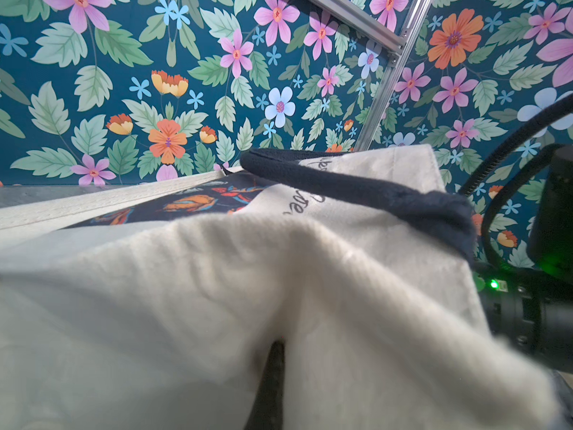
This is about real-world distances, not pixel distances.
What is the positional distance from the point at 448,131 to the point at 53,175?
2.775 feet

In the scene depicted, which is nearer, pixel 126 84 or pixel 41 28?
pixel 41 28

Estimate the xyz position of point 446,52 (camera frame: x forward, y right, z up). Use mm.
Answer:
(604, 406, 384)

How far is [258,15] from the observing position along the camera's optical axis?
0.455m

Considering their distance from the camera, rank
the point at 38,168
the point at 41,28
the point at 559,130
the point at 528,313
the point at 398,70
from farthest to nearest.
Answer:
1. the point at 398,70
2. the point at 559,130
3. the point at 38,168
4. the point at 41,28
5. the point at 528,313

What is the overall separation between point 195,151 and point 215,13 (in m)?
0.233

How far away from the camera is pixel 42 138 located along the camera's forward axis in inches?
14.89

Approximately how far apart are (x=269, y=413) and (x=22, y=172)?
0.535 meters

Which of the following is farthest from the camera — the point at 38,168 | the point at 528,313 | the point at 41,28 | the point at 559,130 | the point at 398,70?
the point at 398,70

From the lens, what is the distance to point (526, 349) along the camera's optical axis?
0.142 m

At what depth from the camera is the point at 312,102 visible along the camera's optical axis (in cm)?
61.4

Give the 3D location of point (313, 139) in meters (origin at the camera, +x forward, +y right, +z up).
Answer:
(0.675, 0.076, 0.198)

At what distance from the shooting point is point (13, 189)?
368mm

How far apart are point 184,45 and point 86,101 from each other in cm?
17.9

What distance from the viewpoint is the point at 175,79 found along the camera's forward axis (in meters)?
0.436

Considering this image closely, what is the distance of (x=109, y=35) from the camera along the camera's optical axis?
36.5 centimetres

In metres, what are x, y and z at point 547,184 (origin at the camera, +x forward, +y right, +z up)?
(0.127, 0.141, 0.015)

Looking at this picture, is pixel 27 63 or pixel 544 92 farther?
pixel 544 92

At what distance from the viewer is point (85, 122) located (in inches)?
15.62

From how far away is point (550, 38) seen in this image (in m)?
0.466

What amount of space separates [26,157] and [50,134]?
0.048 metres

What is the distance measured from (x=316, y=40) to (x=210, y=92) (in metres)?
0.262

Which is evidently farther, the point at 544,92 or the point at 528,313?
the point at 544,92
